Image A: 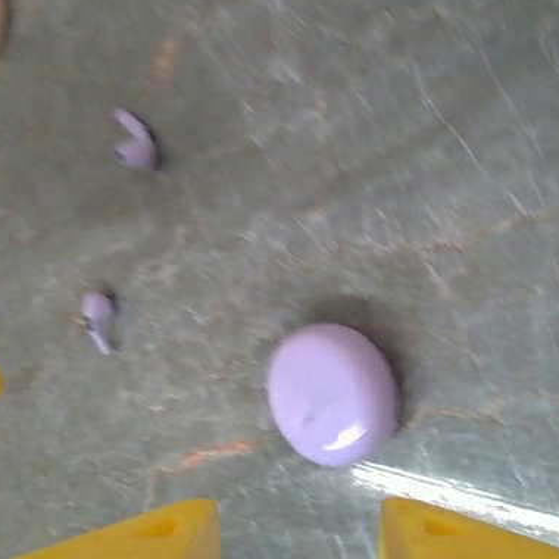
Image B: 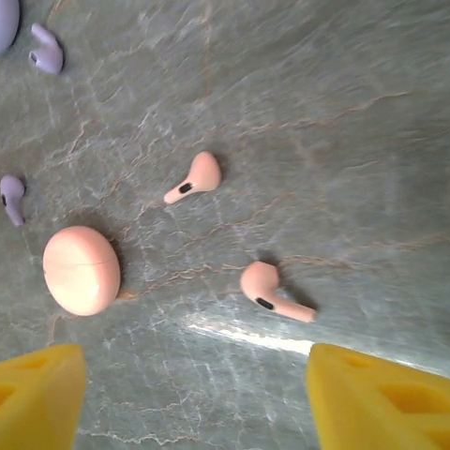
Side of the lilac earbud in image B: left.
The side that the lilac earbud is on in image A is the left.
